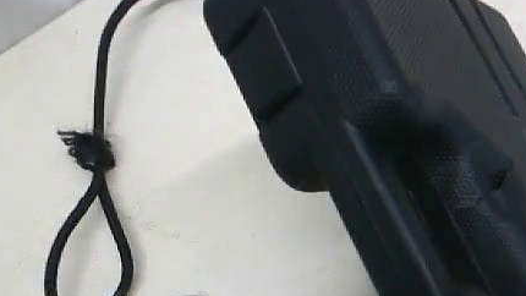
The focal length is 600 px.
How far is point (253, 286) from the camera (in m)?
0.375
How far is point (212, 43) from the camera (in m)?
0.406
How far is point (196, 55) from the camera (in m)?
0.405
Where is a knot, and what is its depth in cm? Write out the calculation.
Location: (91, 151)
Opposite edges: (86, 132), (86, 169)
Size in pixels = 169 - 132 = 37 px
Real size ~ 2.5 cm
Distance = focal length * real size / size in pixels = 600 * 2.5 / 37 = 40.5 cm
